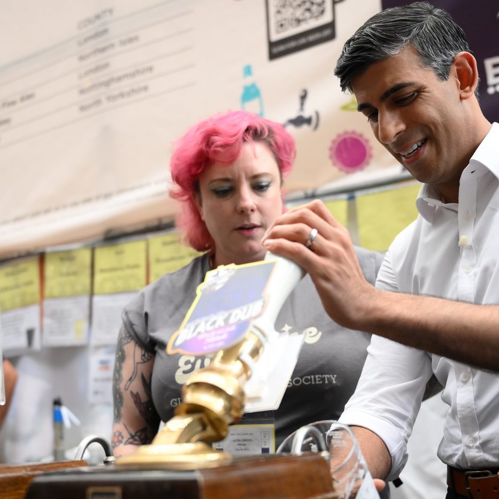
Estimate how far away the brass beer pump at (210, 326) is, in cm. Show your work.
Endpoints: (275, 255), (181, 469)
Actual span: about 21.7 cm
Span in pixels = sqrt((275 - 181)^2 + (469 - 255)^2) = 234 px
Focal length: about 740 px
Depth = focal length * actual span / span in pixels = 740 * 21.7 / 234 = 68.6 cm
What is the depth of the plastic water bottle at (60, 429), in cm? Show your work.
Endpoints: (59, 397), (59, 461)
Actual span: about 21.7 cm
Span in pixels = 461 - 397 = 64 px
Depth = focal length * actual span / span in pixels = 740 * 21.7 / 64 = 250.9 cm
